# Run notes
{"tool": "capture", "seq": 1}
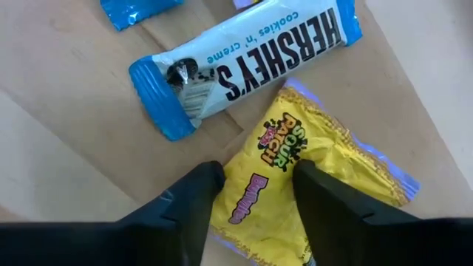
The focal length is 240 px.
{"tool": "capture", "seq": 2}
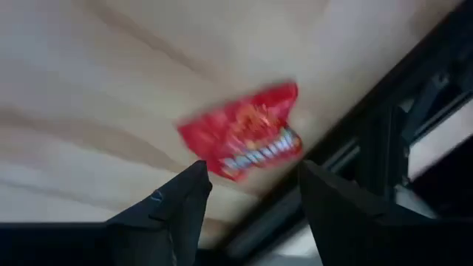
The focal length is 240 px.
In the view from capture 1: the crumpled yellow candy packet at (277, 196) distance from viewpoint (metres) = 0.10
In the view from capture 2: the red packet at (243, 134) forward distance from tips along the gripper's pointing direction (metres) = 0.07
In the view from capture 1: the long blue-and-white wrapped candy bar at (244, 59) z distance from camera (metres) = 0.08
